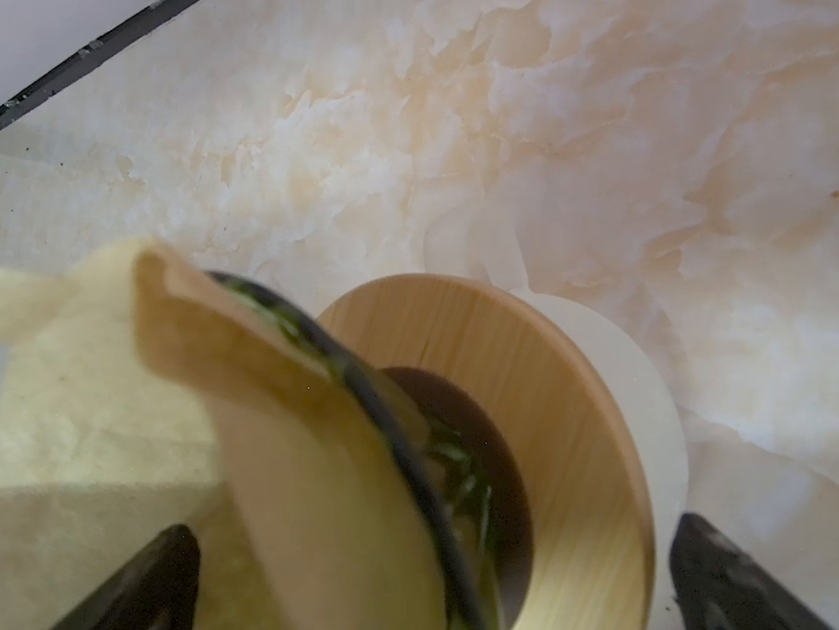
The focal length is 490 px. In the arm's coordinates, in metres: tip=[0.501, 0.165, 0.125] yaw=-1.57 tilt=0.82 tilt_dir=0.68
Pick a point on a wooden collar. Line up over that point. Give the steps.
Wooden collar: pixel (568, 426)
Where the gripper would land: (585, 443)
Gap right in the image ≈ 0.026 m (measured in the arm's xy plane; from this camera angle, the point appears left of the landing spot)
Gap up in the image ≈ 0.022 m
Image right, in the arm's axes = (cos(yaw), sin(yaw)) = (cos(-1.57), sin(-1.57)) = (0.001, -1.000)
Image up, in the arm's axes = (-sin(yaw), cos(yaw)) = (1.000, 0.001)
Move = gap right · image right + gap up · image up = 0.026 · (0.001, -1.000) + 0.022 · (1.000, 0.001) = (0.022, -0.026) m
Goal = tip + move = (0.501, 0.165) + (0.022, -0.026) = (0.523, 0.139) m
Distance to move = √(0.022² + (-0.026)²) = 0.034 m
Lined up to begin with (within 0.02 m)? 0.034 ≥ 0.02, so no
